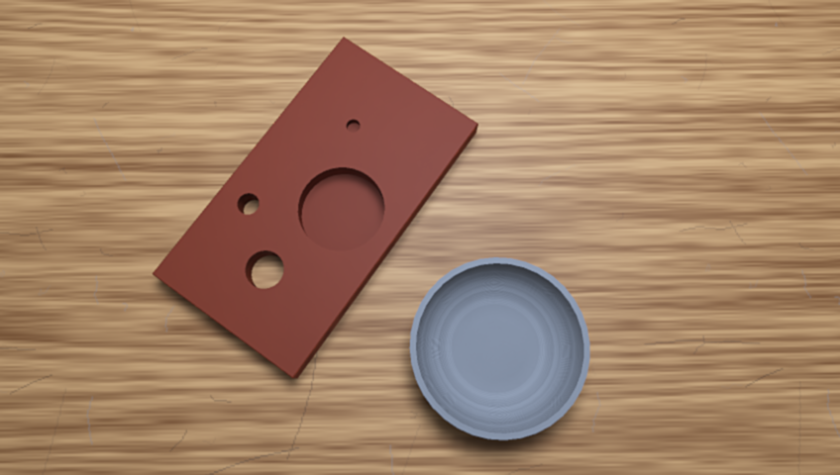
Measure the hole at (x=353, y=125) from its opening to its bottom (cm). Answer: about 0.5 cm
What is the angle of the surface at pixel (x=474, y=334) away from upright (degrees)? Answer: about 90°
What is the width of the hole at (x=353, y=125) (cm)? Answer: about 0.8 cm
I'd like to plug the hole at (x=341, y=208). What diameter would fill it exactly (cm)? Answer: about 4.6 cm
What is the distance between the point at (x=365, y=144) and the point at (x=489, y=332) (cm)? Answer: about 12.0 cm
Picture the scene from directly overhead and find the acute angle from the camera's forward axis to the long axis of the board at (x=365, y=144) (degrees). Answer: about 35°
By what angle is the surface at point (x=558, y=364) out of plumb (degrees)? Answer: about 50°
